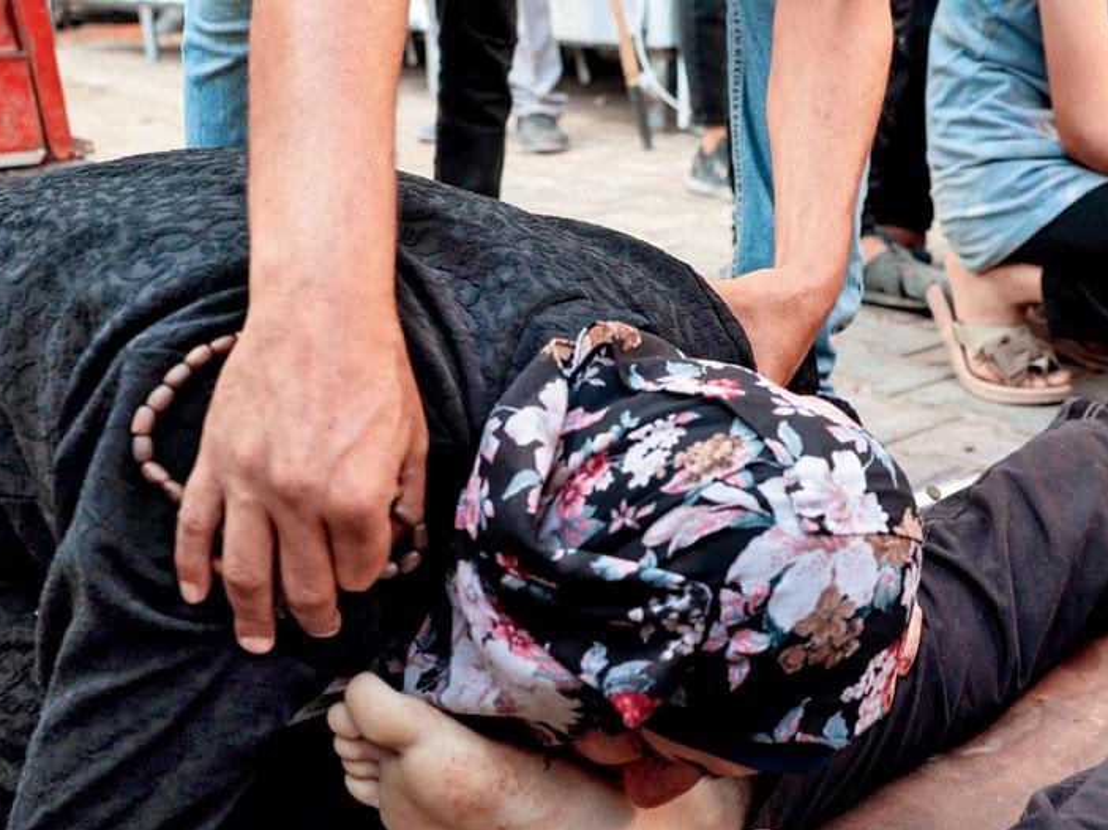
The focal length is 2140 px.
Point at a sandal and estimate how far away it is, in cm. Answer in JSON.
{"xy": [999, 360], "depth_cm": 226.2}
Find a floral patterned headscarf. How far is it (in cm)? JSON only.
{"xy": [674, 559], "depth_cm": 95.6}
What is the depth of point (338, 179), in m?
0.976
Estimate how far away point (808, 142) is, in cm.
147.4
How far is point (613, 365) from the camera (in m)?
1.019
